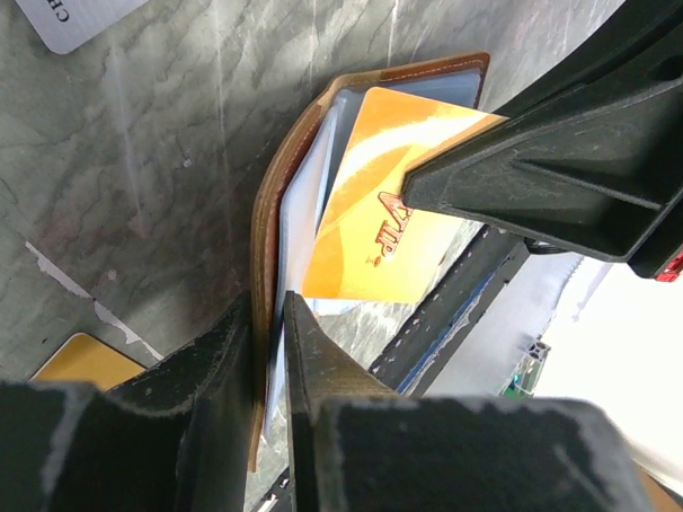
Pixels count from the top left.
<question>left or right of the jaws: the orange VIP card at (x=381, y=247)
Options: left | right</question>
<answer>right</answer>
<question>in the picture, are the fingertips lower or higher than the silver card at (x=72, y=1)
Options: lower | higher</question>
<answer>lower</answer>
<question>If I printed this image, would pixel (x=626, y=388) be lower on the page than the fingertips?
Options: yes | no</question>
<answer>yes</answer>
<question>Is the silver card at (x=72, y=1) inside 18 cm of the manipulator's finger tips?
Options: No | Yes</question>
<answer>Yes</answer>
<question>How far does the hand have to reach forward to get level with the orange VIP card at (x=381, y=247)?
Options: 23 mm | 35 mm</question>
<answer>35 mm</answer>
